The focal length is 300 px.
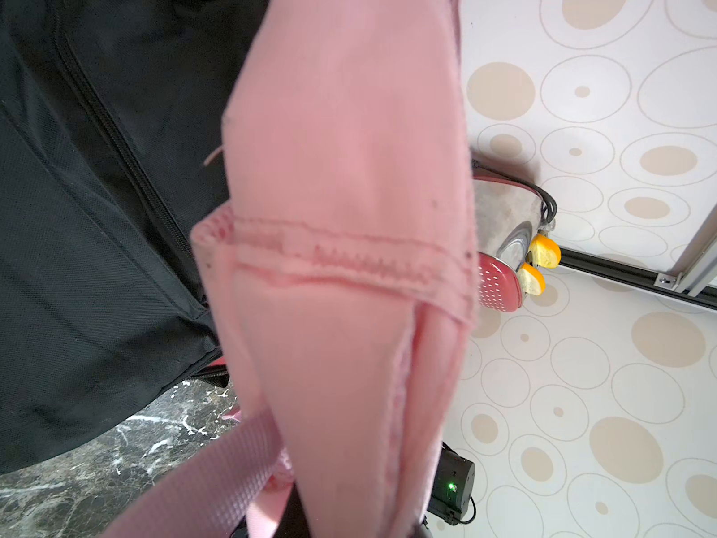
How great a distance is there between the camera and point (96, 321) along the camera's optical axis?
0.703ft

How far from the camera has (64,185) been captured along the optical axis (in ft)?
0.589

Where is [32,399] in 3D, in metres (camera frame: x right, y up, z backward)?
(-0.222, -0.083, -0.196)

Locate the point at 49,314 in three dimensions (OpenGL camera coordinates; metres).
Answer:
(-0.207, -0.029, -0.194)

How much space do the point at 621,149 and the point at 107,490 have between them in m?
0.801

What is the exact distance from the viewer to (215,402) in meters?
0.383

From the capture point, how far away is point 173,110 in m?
0.212

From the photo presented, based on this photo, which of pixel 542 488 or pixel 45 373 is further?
pixel 542 488

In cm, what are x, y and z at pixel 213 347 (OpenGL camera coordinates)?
(-14.4, -7.3, -29.5)

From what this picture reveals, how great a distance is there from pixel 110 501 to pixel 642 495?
858 mm

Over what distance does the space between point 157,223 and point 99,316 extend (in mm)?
78

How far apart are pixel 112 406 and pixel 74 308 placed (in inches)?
3.27

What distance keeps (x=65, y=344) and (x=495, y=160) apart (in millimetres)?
700

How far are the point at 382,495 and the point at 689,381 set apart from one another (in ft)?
2.823

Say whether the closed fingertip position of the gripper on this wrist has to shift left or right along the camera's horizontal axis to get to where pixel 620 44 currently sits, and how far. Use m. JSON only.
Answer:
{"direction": "right", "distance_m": 0.313}

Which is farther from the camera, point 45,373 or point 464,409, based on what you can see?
point 464,409

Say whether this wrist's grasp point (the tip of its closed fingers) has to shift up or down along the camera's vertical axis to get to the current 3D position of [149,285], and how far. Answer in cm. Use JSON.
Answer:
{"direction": "up", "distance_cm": 3.8}

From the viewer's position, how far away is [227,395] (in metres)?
0.393

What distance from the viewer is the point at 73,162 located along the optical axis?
0.179 metres

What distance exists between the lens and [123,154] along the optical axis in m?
0.191

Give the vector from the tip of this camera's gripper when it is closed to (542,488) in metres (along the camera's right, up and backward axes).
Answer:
(0.390, -0.382, -0.552)

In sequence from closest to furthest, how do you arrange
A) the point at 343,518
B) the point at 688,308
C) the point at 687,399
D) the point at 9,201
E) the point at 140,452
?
the point at 343,518 < the point at 9,201 < the point at 140,452 < the point at 687,399 < the point at 688,308

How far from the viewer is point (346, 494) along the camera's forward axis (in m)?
0.066

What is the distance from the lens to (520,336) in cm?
77.9

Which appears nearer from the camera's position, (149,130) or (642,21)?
(149,130)

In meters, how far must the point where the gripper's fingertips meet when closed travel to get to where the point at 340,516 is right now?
0.033

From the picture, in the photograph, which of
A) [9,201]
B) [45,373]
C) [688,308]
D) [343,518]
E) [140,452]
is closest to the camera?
[343,518]
